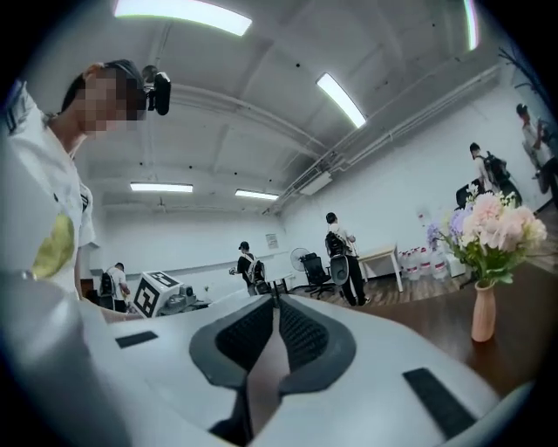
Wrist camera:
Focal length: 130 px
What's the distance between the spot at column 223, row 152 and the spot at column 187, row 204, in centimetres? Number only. 173.3
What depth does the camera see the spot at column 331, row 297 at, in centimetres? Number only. 257.1
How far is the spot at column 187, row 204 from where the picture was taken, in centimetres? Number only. 305.5
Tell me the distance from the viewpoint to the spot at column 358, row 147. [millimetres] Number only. 2574
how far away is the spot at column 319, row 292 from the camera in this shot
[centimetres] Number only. 299.9
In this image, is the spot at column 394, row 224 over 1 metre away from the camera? yes
